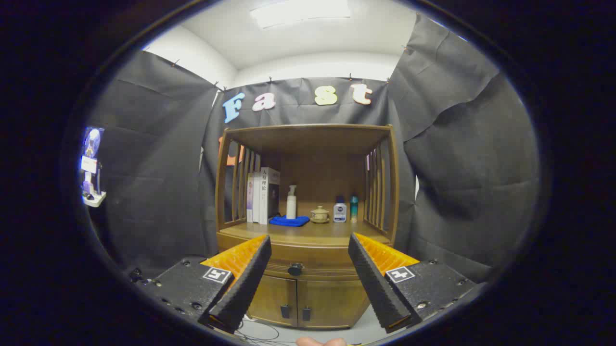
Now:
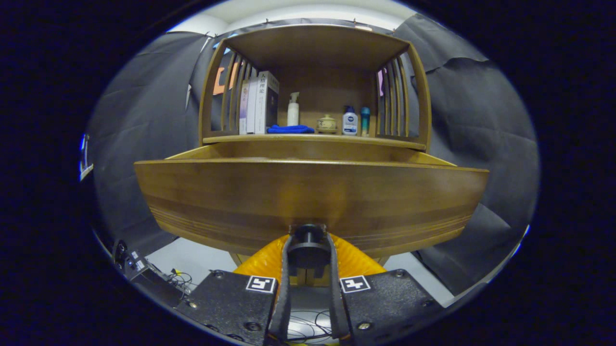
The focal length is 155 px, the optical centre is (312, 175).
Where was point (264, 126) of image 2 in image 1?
[267, 218]
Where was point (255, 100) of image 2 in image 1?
[259, 195]
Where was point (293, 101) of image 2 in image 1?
[291, 193]
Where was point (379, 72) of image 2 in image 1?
[367, 156]
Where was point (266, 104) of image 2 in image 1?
[268, 199]
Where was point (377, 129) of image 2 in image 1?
[364, 214]
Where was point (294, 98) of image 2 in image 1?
[292, 190]
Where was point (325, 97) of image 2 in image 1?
[319, 188]
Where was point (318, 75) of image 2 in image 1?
[313, 165]
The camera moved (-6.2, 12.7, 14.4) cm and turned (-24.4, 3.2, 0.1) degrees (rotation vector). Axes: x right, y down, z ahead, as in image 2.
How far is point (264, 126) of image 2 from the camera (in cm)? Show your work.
Match in image 1: (267, 218)
Lens distortion: too large to triangulate
Depth ≈ 46.2 cm
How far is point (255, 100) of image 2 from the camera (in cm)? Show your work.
Match in image 1: (259, 195)
Lens distortion: too large to triangulate
Depth ≈ 42.9 cm
